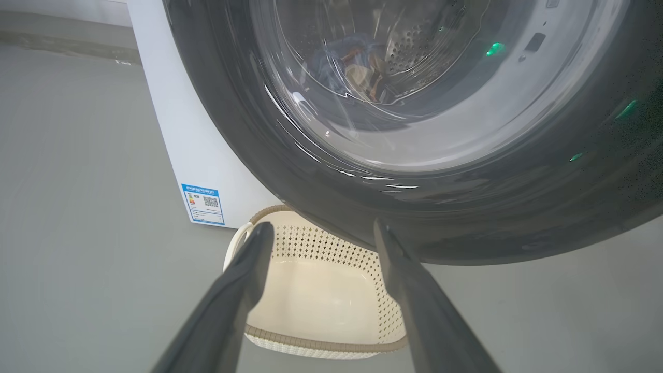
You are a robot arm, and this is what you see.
The estimated depth of point column 299, row 333 from the camera is 434 mm.
A straight line from point column 57, row 128 to point column 120, row 199 would be 360 mm long.
The camera is separated from point column 120, row 199 by 560 mm.
Along the camera's viewing axis, point column 57, row 128 is 672 mm out.
